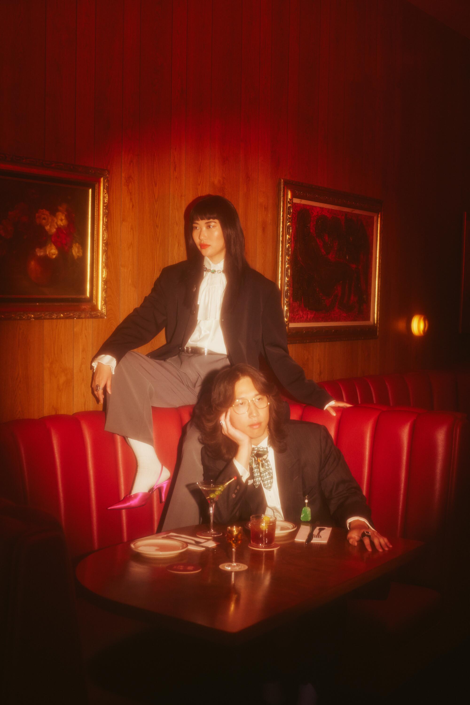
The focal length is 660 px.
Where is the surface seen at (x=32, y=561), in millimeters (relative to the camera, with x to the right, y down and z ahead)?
(-424, 438, 1384)

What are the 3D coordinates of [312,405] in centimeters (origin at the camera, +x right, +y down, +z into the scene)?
(38, 26, 325)

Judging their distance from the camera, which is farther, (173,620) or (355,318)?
(355,318)

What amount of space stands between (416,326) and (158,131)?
2.94 metres

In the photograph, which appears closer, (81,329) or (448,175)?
(81,329)

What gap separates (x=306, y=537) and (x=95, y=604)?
721 millimetres

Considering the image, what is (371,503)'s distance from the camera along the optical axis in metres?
2.85

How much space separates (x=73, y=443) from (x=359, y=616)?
4.31 ft

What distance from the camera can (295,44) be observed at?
4.17 m

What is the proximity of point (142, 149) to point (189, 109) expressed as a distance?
0.42 meters

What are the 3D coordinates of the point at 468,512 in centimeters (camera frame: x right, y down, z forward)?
(97, 66, 272)

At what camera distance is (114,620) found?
7.32ft

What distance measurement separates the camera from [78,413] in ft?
9.57

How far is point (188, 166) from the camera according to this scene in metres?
3.54

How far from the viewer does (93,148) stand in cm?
306

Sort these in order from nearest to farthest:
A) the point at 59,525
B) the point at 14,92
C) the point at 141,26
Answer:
the point at 59,525 < the point at 14,92 < the point at 141,26

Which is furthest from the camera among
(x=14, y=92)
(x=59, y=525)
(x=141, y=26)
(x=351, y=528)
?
(x=141, y=26)

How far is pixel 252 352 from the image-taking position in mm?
3340

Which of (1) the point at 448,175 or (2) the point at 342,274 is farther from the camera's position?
(1) the point at 448,175

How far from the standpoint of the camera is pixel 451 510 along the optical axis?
266 centimetres

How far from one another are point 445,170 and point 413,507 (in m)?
3.86

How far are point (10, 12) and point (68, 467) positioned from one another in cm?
188

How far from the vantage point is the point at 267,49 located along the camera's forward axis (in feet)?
13.0
